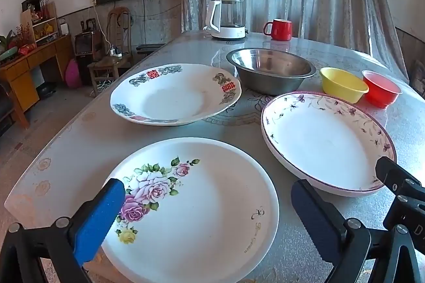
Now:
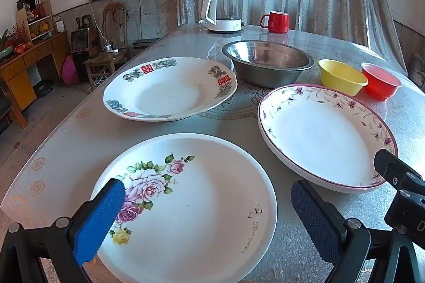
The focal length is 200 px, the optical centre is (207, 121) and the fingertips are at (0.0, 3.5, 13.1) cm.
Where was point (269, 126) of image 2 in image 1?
[272, 132]
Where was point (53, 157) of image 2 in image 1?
[58, 158]
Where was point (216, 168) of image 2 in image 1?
[220, 171]
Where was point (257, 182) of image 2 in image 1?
[260, 185]
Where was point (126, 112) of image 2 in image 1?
[133, 116]
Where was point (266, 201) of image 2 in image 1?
[268, 203]
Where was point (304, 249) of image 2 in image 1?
[304, 250]
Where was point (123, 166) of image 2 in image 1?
[130, 168]
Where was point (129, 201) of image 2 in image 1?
[135, 201]
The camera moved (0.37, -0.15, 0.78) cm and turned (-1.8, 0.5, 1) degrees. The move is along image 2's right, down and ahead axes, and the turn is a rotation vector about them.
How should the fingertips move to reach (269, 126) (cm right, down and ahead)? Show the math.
Same point in image 1: (272, 132)
Lens distortion: small
With the camera's turn undone = (272, 132) rotated by (1.8, -0.5, -1) degrees = (270, 125)
Shift in x = 270 - 269 = 1 px, too small to triangulate
Depth by eye ~ 24.2 cm
Right of the camera ~ 7.8 cm
Down from the camera ~ 0.7 cm
From the fingertips = (right, down, depth) - fingertips = (7.8, 0.7, 24.2) - (0.0, 3.5, 13.1) = (7.8, -2.8, 11.1) cm
Would closing now pinch that exact spot? no
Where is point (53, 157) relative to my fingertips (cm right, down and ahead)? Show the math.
Same point in image 1: (58, 158)
Lens distortion: too large to triangulate
Depth by eye ~ 21.3 cm
Right of the camera ~ -21.4 cm
Down from the camera ~ 5.0 cm
From the fingertips = (right, down, depth) - fingertips = (-21.4, 5.0, 21.3) - (0.0, 3.5, 13.1) = (-21.4, 1.5, 8.2) cm
Would closing now pinch that exact spot? no
